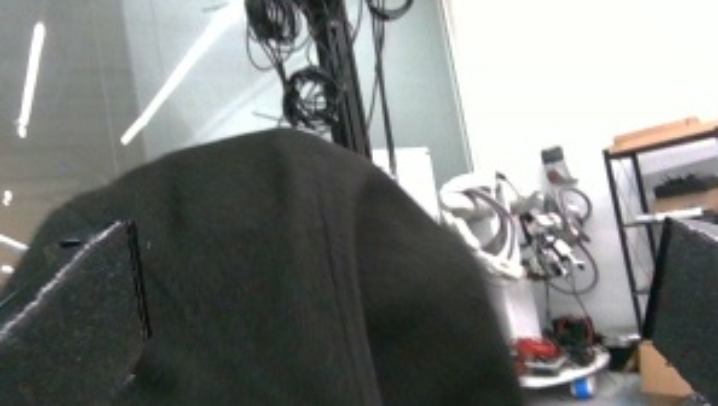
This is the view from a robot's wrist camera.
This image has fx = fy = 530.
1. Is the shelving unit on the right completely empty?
No, there are things on it
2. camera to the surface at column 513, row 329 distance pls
3.09 m
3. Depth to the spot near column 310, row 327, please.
0.13 m
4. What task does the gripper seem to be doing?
Handling a dark cloth item
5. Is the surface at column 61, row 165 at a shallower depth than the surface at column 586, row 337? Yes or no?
yes
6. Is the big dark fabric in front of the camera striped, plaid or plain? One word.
Plain
